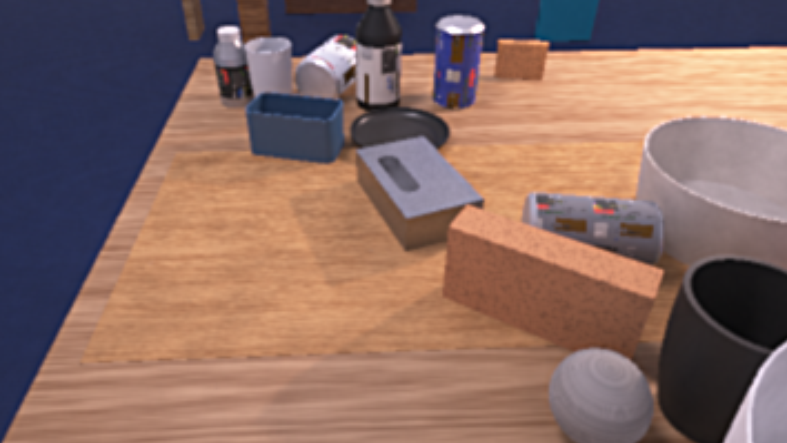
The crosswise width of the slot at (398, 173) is 2.4 centimeters.
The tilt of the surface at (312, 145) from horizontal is 90°.
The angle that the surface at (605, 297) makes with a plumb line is 1°.
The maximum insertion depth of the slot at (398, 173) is 1.3 centimeters.
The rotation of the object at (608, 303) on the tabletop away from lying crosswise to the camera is 30°.
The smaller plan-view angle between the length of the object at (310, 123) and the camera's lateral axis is 12°.
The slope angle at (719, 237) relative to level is 83°.
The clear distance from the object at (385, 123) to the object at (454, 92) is 4.8 centimeters.
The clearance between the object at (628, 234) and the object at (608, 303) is 3.8 centimeters.
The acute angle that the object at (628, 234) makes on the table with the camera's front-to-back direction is 85°.
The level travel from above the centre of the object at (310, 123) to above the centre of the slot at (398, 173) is 18.2 centimeters.
